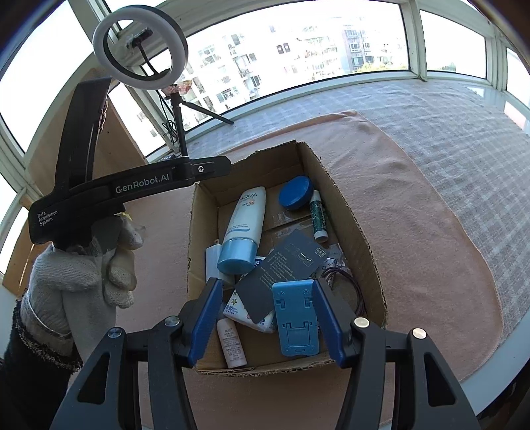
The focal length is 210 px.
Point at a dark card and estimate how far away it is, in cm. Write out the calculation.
Pixel: (281, 274)
Endpoints: (244, 306), (314, 241)
Size in pixels = √((314 - 244)² + (306 - 241)²) = 96 px
True size ≈ 9.6 cm
Distance = focal length · true size / size in pixels = 210 · 9.6 / 96 = 21.0 cm
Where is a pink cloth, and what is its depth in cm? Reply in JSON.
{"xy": [414, 232], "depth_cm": 20.2}
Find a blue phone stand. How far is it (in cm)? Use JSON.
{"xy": [296, 317], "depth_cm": 16.8}
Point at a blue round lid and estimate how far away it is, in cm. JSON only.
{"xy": [295, 193], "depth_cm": 26.9}
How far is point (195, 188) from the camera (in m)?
0.279
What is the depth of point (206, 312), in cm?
8.7
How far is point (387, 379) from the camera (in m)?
0.132
